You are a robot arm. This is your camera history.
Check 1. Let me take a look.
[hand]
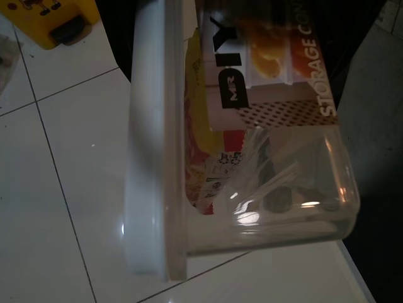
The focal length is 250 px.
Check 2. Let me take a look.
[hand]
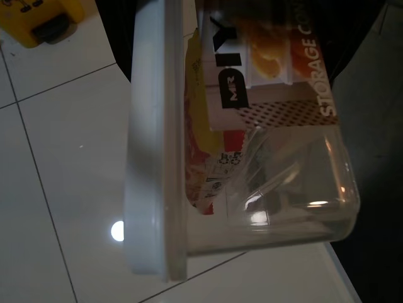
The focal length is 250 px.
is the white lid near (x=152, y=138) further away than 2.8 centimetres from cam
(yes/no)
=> Yes
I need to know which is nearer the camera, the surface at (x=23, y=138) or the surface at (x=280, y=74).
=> The surface at (x=280, y=74)
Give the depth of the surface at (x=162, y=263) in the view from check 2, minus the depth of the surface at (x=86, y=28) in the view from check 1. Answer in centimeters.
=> -66.7 centimetres
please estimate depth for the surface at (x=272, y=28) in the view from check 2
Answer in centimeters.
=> About 6.6 centimetres
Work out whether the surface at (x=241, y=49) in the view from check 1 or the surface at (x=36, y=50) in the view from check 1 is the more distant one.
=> The surface at (x=36, y=50) in the view from check 1
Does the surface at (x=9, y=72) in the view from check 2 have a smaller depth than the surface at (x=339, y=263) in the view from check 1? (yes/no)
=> No
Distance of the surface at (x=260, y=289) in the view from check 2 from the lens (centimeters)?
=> About 51.5 centimetres
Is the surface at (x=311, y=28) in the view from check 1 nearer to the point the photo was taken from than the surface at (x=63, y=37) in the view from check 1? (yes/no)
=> Yes
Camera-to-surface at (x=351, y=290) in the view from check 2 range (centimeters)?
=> About 51.3 centimetres
